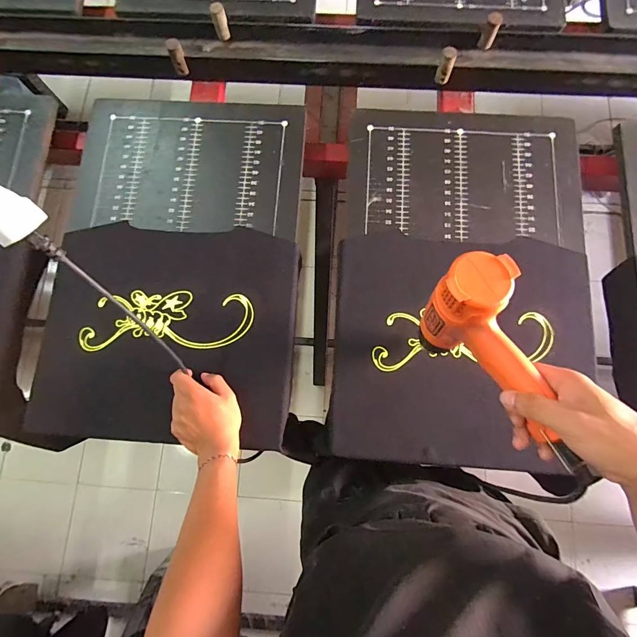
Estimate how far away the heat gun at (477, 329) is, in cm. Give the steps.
Endpoints: (499, 254), (574, 474)
True span ≈ 25.0 cm
Apparent span = √((574 − 499)² + (474 − 254)²) = 232 px
Focal length ≈ 350 px
Distance = focal length × true span ÷ apparent span = 350 × 25.0 ÷ 232 = 37.7 cm
